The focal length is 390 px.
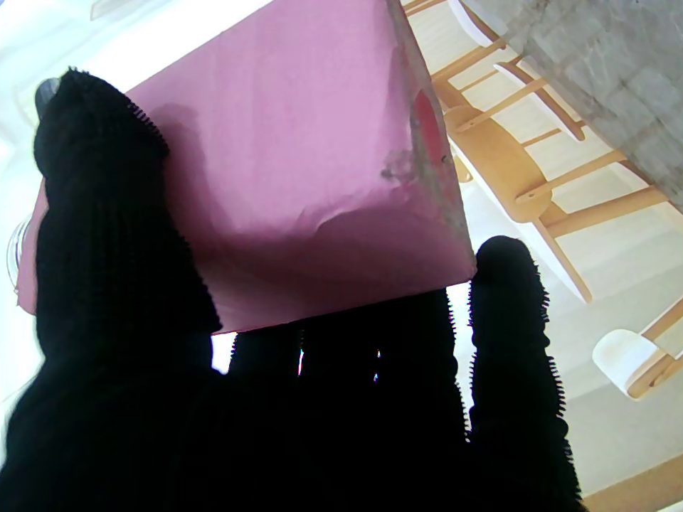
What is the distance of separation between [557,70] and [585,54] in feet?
0.234

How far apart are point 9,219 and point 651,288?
3.145 ft

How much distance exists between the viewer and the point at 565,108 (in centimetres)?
44.2

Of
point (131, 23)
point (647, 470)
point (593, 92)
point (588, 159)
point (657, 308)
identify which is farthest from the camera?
point (131, 23)

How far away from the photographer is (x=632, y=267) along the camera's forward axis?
356 mm

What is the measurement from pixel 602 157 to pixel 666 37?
18.1 centimetres

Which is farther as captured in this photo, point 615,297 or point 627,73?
point 615,297

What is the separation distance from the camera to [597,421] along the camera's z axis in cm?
31.4

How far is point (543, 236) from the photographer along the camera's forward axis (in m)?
0.387

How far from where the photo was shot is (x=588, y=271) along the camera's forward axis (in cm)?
36.4

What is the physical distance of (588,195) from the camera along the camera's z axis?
39.3 centimetres

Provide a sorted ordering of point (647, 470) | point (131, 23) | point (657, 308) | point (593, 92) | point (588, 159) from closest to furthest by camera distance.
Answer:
point (647, 470), point (657, 308), point (593, 92), point (588, 159), point (131, 23)

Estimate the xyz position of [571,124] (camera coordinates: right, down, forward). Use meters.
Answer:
(0.252, -0.145, 0.431)

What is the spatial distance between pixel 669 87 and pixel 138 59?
0.811m

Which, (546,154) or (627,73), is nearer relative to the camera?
(627,73)

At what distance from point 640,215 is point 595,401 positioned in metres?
0.182

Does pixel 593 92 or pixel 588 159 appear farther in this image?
pixel 588 159

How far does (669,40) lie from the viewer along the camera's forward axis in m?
0.242

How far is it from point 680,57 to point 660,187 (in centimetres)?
16.3

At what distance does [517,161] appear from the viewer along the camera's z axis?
1.406 ft

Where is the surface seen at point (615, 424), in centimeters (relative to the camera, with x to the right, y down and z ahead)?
(21.9, 13.5, 31.0)

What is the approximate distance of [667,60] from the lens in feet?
0.839

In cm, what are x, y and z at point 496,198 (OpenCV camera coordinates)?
(16.4, -6.1, 41.5)
